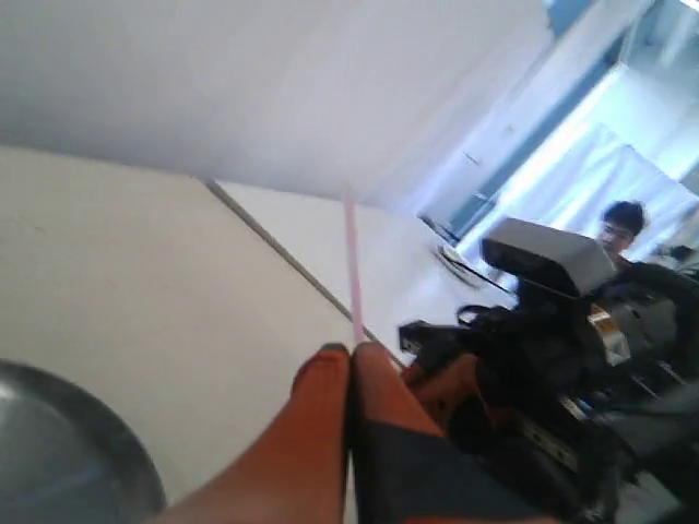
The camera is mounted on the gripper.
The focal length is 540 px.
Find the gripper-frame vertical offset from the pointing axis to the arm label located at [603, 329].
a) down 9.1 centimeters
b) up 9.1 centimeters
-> a) down 9.1 centimeters
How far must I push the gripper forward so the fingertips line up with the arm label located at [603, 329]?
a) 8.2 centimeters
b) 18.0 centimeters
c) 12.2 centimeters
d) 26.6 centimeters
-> b) 18.0 centimeters
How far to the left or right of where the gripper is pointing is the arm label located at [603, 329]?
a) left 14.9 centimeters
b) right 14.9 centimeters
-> b) right 14.9 centimeters
